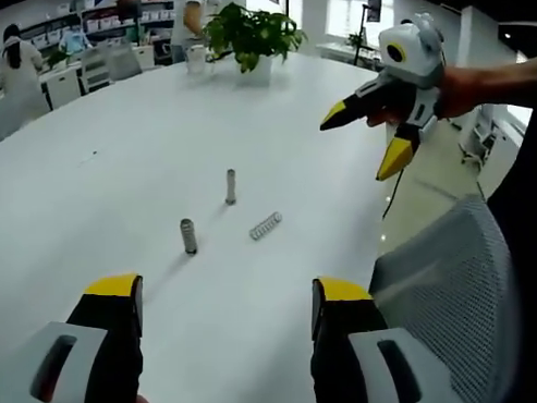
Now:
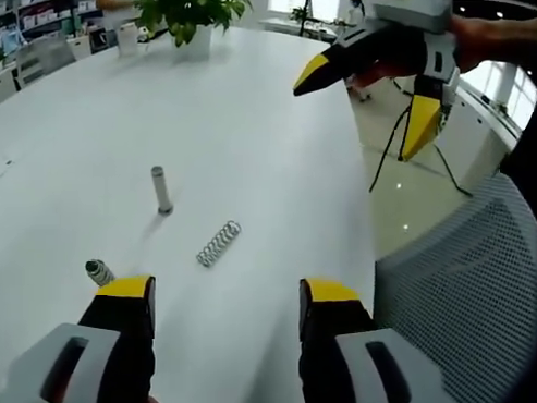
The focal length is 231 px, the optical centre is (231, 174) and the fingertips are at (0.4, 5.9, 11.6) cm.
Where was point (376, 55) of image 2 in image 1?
[383, 102]
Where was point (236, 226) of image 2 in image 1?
[280, 216]
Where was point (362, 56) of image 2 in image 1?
[373, 103]
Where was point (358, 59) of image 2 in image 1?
[370, 105]
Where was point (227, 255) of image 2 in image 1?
[271, 234]
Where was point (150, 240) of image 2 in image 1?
[217, 220]
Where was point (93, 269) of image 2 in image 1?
[185, 226]
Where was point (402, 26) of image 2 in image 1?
[402, 82]
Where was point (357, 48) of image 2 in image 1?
[368, 98]
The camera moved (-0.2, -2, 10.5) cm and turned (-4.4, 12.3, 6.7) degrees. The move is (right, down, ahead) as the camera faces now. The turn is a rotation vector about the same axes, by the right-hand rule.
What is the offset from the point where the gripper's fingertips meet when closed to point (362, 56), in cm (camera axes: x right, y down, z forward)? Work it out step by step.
In image 1: (373, 103)
Lens distortion: too large to triangulate
Estimated depth ≈ 16.8 cm
Right of the camera ≈ 12.0 cm
Down from the camera ≈ -10.9 cm
Offset = (right, down, depth) - fingertips = (12.0, -10.9, 16.8) - (0.4, 5.9, 11.6) = (11.6, -16.8, 5.2) cm
Between the fingers? no
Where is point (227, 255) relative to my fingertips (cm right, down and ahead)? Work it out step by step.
In image 1: (271, 234)
Lens distortion: small
Corrected for the turn = (271, 234) rotated by (4.4, -12.3, -6.7) degrees = (226, 213)
Shift in y = 213 - 255 = -42 px
Pixels from centre = 213 - 174 = 39 px
Depth = (focal length · move down - pixels from centre · move ahead) / shift = (231 · (-2) - 39 · 10.5) / (-42) = (-462 - 409.5) / (-42) = -871.5 / (-42) = 20.8 cm
Right of the camera ≈ -0.4 cm
Down from the camera ≈ 7.6 cm
Offset = (right, down, depth) - fingertips = (-0.4, 7.6, 20.8) - (0.4, 5.9, 11.6) = (-0.8, 1.7, 9.2) cm
Between the fingers? no
